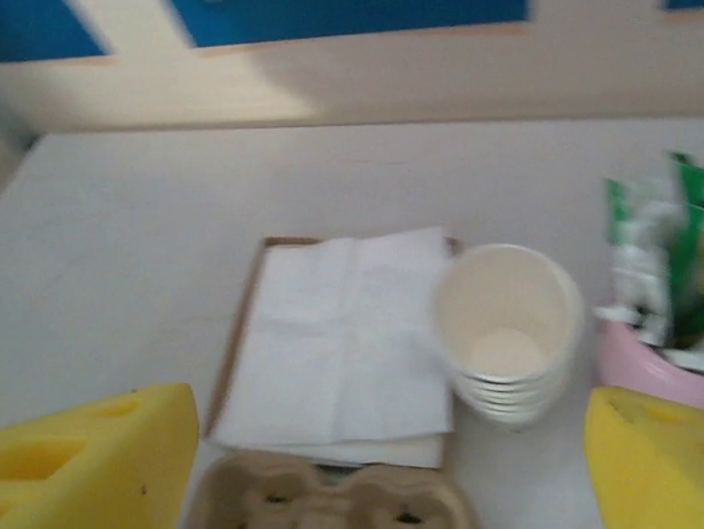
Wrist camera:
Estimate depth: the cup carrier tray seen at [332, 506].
Its depth is about 379 mm.
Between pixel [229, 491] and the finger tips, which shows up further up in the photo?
The finger tips are further up in the photo.
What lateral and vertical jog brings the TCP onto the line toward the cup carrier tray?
Approximately 40 mm left and 282 mm down.
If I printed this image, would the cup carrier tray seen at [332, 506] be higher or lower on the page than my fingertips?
In the image, the cup carrier tray seen at [332, 506] appears lower than the fingertips.
